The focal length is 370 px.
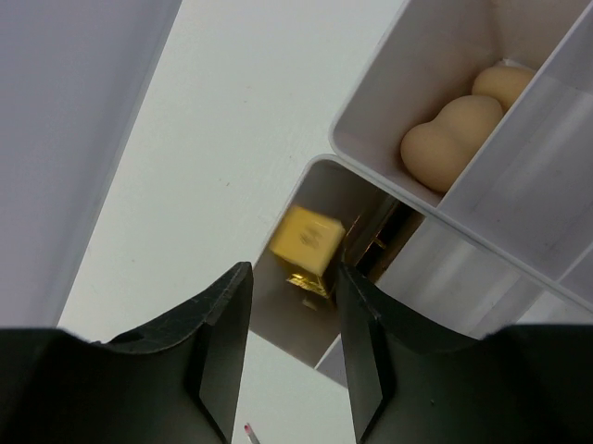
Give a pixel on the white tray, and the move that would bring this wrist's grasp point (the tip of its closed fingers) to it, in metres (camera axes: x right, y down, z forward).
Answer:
[417,55], offset (0.052, -0.090, 0.004)

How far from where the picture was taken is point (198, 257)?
38.0cm

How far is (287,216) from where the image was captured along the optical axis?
0.15 metres

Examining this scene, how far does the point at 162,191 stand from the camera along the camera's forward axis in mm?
407

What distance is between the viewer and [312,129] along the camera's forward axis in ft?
0.99

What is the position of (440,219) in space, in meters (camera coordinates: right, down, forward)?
(0.058, 0.000, 0.143)

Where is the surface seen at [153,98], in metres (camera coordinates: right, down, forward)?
(-0.158, -0.138, 0.410)

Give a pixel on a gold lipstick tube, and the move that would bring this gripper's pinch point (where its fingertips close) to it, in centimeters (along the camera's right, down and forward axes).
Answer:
(311, 248), offset (0.7, -1.0, -0.5)

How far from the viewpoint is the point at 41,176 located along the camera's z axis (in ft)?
1.42

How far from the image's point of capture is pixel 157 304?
420 millimetres

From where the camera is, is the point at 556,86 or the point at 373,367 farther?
the point at 556,86

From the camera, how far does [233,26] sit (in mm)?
344

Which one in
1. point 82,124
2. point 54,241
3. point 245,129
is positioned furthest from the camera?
point 54,241

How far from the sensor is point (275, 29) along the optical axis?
318 millimetres

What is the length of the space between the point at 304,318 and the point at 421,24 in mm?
153

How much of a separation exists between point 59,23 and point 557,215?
1.464 ft

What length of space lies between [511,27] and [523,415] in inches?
8.10

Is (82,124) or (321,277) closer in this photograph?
(321,277)

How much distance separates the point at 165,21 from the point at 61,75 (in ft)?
0.41
